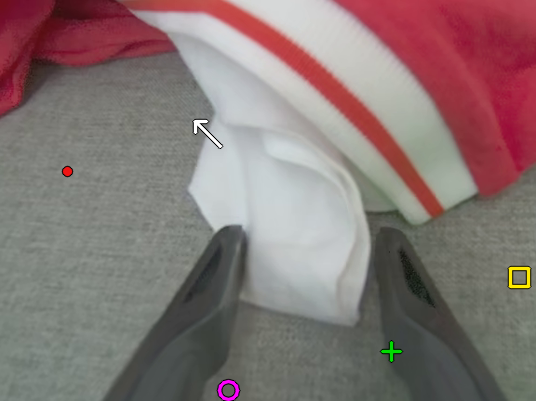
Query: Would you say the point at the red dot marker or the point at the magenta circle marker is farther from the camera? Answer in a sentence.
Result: It would be the point at the red dot marker.
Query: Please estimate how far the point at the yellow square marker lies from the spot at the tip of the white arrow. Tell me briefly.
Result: Estimated: 89 millimeters.
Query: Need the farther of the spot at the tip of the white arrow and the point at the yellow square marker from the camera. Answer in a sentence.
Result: The spot at the tip of the white arrow sits farther back.
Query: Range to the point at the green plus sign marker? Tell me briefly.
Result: About 82 millimeters from the camera.
